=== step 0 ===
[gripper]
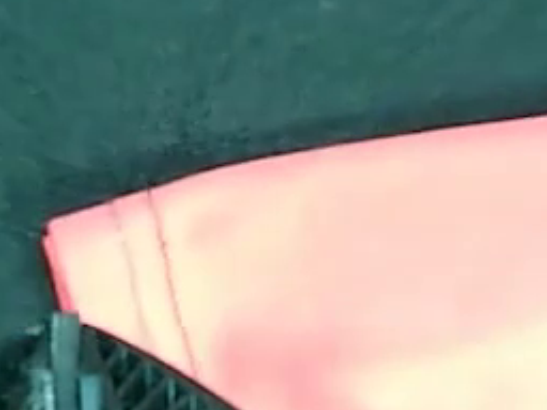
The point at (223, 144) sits 188mm from the camera.
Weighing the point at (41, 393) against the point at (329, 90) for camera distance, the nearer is the point at (41, 393).
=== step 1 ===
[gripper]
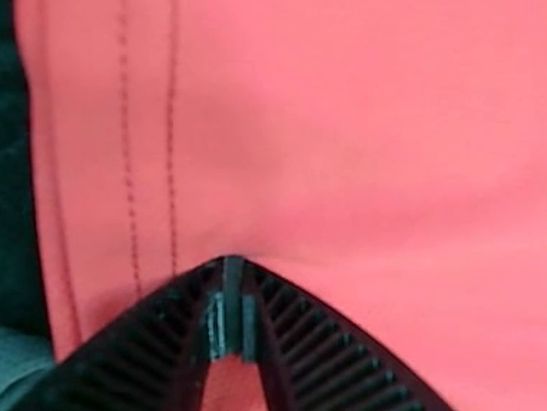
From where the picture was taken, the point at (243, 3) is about 107mm away.
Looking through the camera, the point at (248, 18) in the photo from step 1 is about 107mm away.
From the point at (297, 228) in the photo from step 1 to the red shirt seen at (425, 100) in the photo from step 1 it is 35mm.
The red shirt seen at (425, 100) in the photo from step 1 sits 120mm from the camera.
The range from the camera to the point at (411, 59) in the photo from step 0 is 189mm.
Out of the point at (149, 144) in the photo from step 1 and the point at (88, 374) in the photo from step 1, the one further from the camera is the point at (149, 144) in the photo from step 1.
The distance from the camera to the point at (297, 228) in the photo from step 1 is 126mm.
